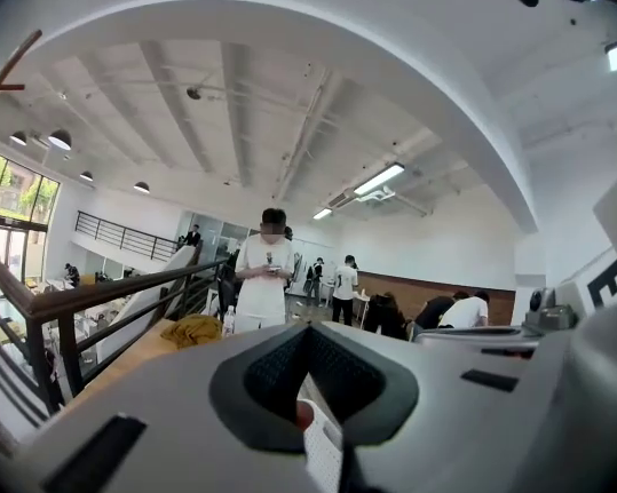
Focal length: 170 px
Q: I'd like the distance from the camera to the surface at (404, 199). In metres, please.
A: 2.88 meters.
Q: What's the z-distance of the surface at (292, 263) from the camera, in metres?
A: 1.50 meters.
Q: Find the distance between the surface at (223, 293) and the surface at (404, 199). In metres, please.
A: 3.21 meters.
Q: What is the true 3D distance from the surface at (213, 120) to the surface at (222, 159), in metres?
A: 1.60 meters.
